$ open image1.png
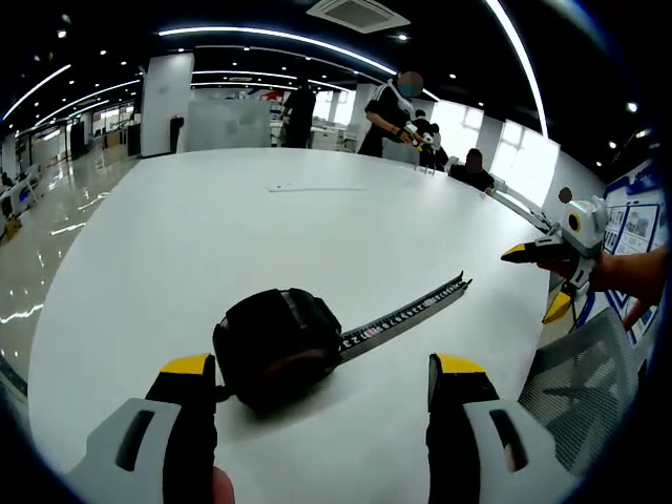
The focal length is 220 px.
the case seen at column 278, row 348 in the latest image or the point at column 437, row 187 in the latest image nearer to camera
The case seen at column 278, row 348 in the latest image.
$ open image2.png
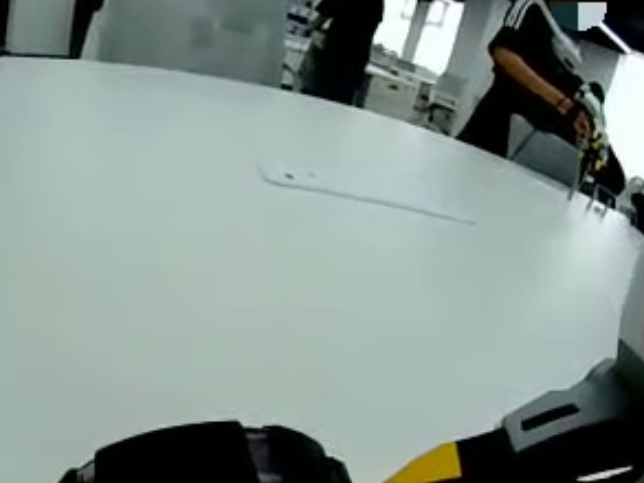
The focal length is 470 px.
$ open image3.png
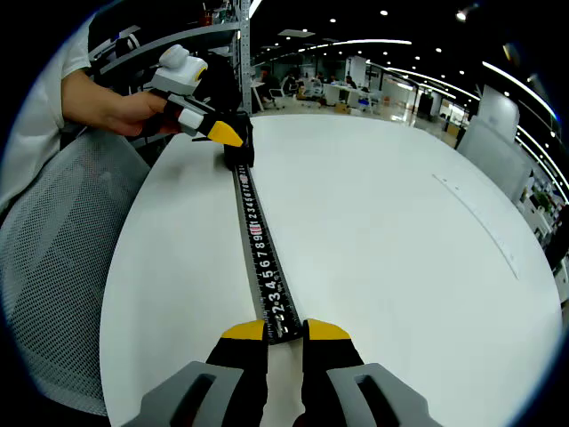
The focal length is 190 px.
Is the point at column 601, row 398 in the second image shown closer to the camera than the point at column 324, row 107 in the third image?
Yes.
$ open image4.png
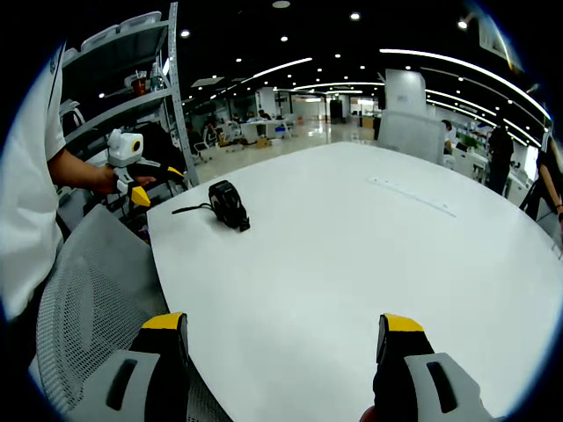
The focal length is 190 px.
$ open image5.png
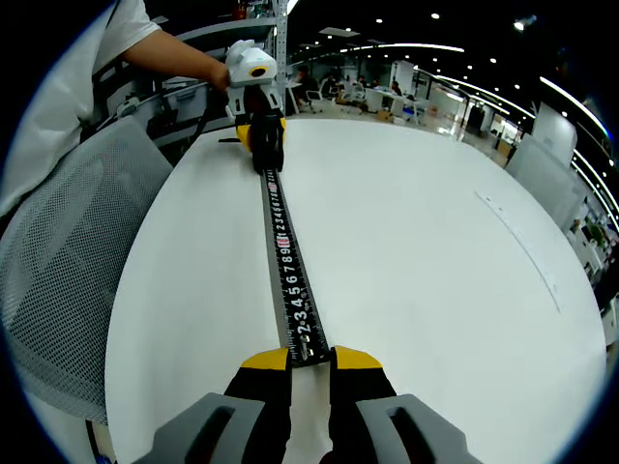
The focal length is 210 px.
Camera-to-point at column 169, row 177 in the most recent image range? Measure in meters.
0.304 m.
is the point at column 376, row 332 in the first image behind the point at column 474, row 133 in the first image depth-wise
No.
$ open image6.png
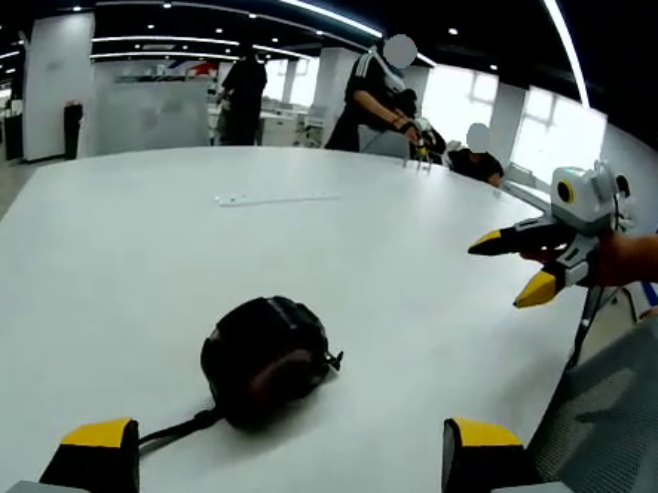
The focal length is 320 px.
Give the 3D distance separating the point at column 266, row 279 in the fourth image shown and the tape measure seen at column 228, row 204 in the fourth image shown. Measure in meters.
0.181 m.
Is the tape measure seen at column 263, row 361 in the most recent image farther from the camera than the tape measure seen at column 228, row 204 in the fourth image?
No.
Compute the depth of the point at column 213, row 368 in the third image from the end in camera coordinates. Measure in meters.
0.142 m.
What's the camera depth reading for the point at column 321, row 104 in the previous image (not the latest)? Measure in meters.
3.979 m.
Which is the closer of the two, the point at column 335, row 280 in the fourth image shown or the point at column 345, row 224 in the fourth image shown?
The point at column 335, row 280 in the fourth image shown.
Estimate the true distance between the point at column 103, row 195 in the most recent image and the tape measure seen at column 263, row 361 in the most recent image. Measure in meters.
0.582 m.
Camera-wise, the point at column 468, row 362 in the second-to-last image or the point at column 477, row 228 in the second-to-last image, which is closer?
The point at column 468, row 362 in the second-to-last image.
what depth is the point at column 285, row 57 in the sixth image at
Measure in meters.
5.900 m.
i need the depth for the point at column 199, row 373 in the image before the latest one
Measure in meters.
0.104 m.
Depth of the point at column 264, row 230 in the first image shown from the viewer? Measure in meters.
0.342 m.
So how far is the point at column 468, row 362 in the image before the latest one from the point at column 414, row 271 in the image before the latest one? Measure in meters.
0.101 m.
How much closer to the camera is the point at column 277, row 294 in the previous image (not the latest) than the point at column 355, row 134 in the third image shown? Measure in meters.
0.285 m.
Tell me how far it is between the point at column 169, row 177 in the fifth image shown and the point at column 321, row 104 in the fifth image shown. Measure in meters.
4.867 m.
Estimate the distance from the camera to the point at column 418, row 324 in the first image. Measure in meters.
0.238 m.
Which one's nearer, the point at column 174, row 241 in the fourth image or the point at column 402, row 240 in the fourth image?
The point at column 402, row 240 in the fourth image.
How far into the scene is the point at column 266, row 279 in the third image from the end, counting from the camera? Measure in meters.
0.247 m.
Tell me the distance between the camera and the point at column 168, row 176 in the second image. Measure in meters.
0.427 m.
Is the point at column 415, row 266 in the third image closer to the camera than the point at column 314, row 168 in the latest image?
Yes.
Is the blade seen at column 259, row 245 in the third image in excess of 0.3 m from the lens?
No.
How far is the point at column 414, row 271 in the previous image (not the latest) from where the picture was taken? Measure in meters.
0.173 m.
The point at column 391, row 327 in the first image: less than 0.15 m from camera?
No.
